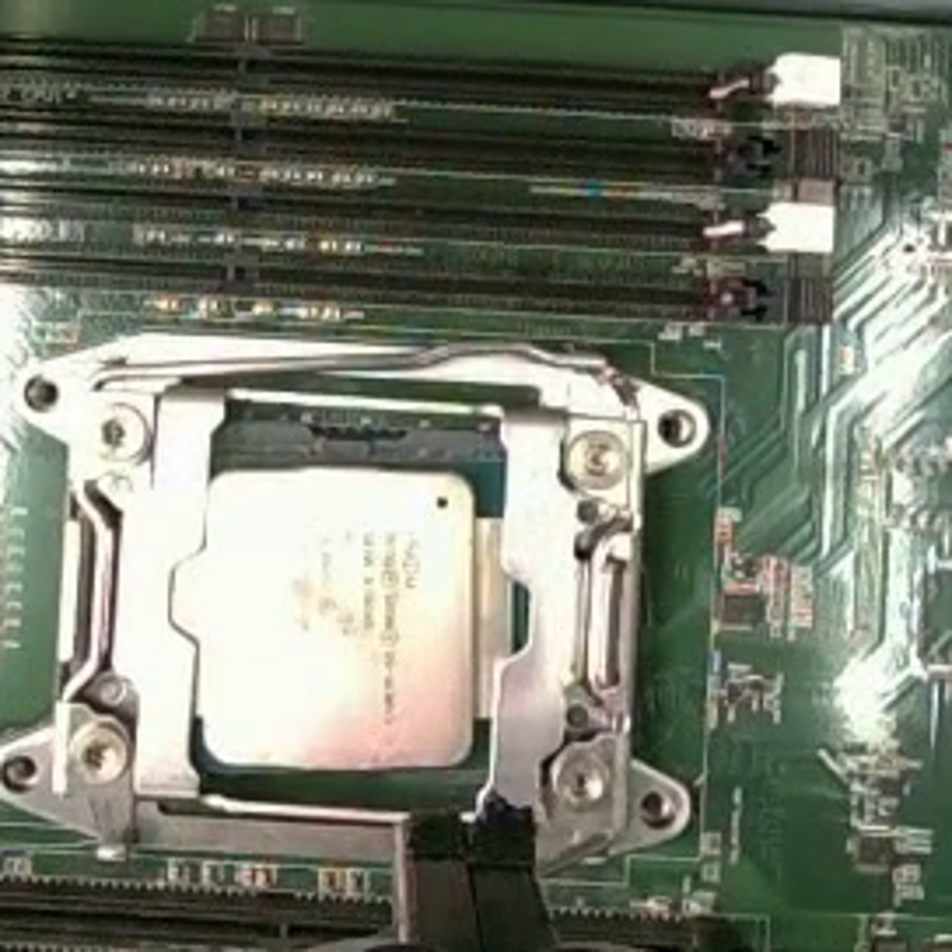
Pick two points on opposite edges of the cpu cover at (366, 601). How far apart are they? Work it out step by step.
True span ~ 8.2 cm
Endpoints: (65, 588), (635, 614)
Span in the image = sqrt((635 - 65)**2 + (614 - 588)**2) = 571 px
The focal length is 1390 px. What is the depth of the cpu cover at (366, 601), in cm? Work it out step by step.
Distance = focal length * true span / span in the image = 1390 * 8.2 / 571 = 20.0 cm
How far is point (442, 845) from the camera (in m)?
0.138
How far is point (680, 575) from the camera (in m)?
0.205
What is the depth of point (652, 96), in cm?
20.5
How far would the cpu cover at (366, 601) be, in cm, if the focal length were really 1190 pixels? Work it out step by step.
Distance = focal length * true span / span in the image = 1190 * 8.2 / 571 = 17.1 cm
